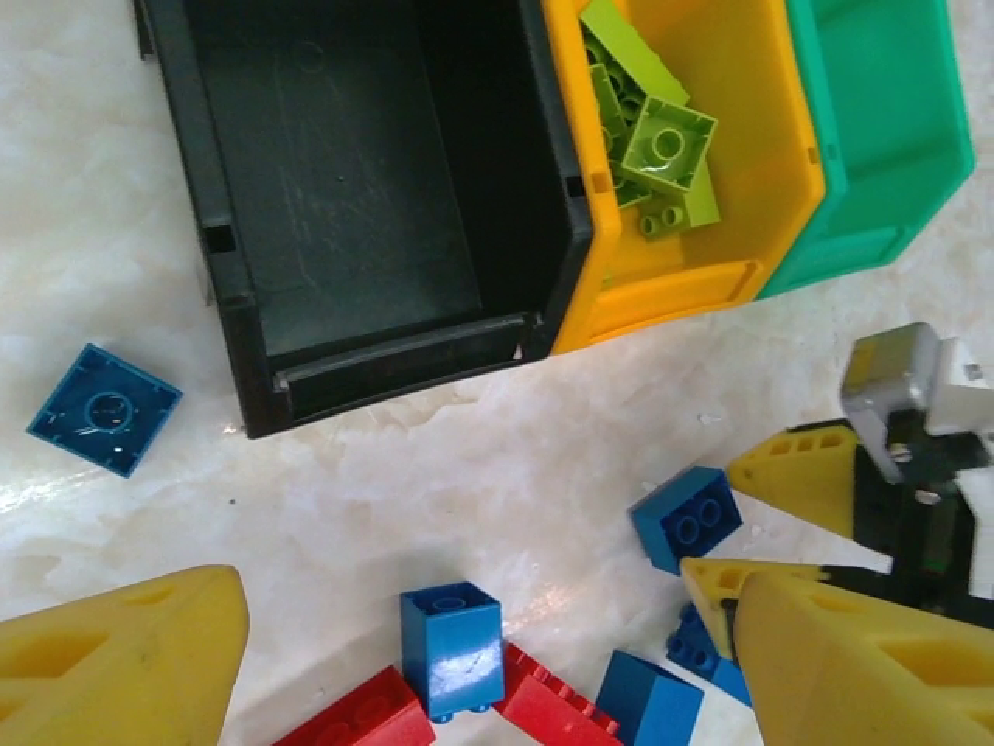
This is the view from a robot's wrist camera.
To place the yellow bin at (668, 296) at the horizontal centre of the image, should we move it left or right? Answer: left
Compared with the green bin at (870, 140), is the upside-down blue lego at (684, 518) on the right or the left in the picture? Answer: left
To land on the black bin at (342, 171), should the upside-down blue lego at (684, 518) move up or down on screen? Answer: up
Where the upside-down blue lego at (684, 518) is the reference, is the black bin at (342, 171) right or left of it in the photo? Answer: left
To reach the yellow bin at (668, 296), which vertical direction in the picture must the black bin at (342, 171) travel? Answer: down
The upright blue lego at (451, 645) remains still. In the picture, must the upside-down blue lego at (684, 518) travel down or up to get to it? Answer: down
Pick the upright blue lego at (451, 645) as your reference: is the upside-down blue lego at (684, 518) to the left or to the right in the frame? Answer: right
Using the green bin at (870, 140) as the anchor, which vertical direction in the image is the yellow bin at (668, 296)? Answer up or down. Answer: down
